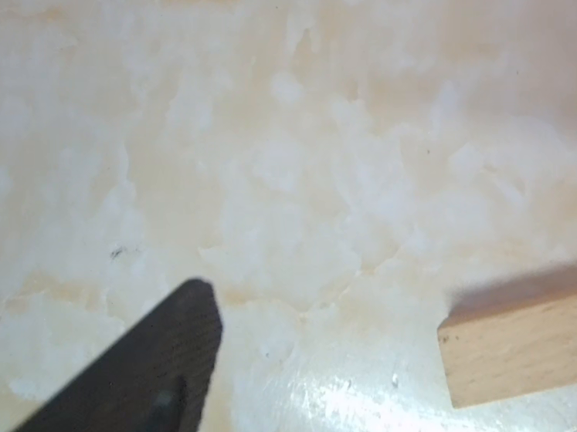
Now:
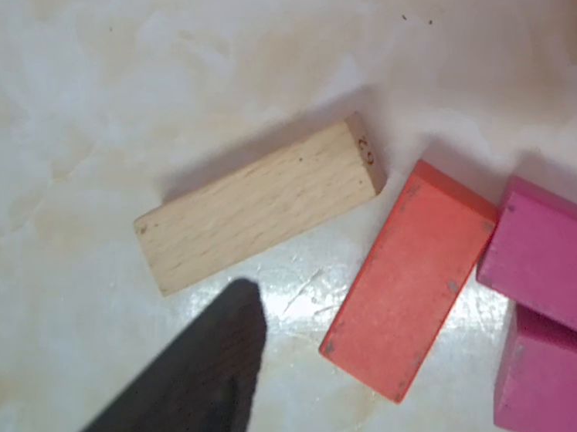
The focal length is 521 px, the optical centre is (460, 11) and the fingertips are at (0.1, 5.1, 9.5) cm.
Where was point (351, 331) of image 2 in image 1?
out of view
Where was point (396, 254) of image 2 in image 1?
out of view
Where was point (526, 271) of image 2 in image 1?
out of view
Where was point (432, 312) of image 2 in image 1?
out of view
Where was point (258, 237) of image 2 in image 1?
[547, 373]
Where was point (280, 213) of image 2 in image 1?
[571, 355]
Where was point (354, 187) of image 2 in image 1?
out of view
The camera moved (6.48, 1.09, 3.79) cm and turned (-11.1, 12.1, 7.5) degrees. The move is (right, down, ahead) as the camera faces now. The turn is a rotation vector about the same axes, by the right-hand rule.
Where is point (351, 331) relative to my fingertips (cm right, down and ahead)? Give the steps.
In image 1: out of view, so can't triangulate
Depth ≈ 16.0 cm
Right of the camera ≈ -3.3 cm
Down from the camera ≈ 9.2 cm
From the fingertips = (right, down, depth) − fingertips = (-3.3, 9.2, 16.0) − (0.1, 5.1, 9.5) = (-3.4, 4.1, 6.5) cm
If I closed now, would that point be between the fingertips? no
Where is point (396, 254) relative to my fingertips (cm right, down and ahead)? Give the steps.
In image 1: out of view, so can't triangulate
Depth ≈ 15.9 cm
Right of the camera ≈ -1.9 cm
Down from the camera ≈ 6.9 cm
From the fingertips = (right, down, depth) − fingertips = (-1.9, 6.9, 15.9) − (0.1, 5.1, 9.5) = (-2.0, 1.8, 6.4) cm
If I closed now, would that point be between the fingertips? no
